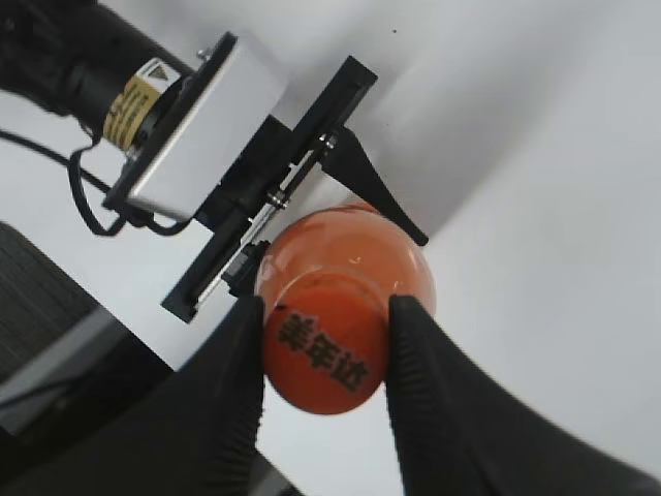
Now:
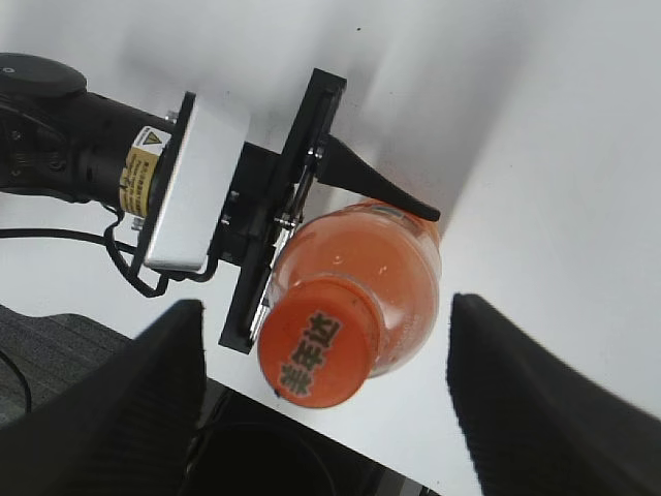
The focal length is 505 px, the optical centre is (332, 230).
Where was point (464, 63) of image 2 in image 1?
[485, 96]
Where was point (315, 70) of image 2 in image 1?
[349, 58]
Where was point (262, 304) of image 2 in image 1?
[221, 277]
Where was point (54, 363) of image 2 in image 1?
out of view
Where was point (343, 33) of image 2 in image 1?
[376, 28]
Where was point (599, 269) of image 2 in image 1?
[555, 331]
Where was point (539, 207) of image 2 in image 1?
[516, 257]
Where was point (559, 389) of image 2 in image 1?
on the gripper
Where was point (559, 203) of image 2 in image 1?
[535, 258]
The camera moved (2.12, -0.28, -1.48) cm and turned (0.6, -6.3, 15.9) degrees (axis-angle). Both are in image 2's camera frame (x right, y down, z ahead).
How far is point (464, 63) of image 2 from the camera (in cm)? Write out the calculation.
Same point in image 1: (485, 96)
Lens distortion: small
Without the rotation = (485, 96) rotated by (-0.6, 6.3, -15.9) degrees = (503, 51)
Shift in x = 503 - 464 = 39 px
Pixels from centre = 503 - 332 = 171 px
Depth = (focal length × move right - pixels from centre × move ahead) / shift = (505 × 2.12 - 171 × (-1.48)) / 39 = (1070.6 - (-253.08)) / 39 = 1323.68 / 39 = 33.9 cm
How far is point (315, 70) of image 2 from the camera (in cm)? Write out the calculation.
Same point in image 1: (349, 58)
Lens distortion: small
Without the rotation = (349, 58) rotated by (-0.6, 6.3, -15.9) degrees = (357, 57)
Shift in x = 357 - 315 = 42 px
Pixels from centre = 357 - 332 = 25 px
Depth = (focal length × move right - pixels from centre × move ahead) / shift = (505 × 2.12 - 25 × (-1.48)) / 42 = (1070.6 - (-37)) / 42 = 1107.6 / 42 = 26.4 cm
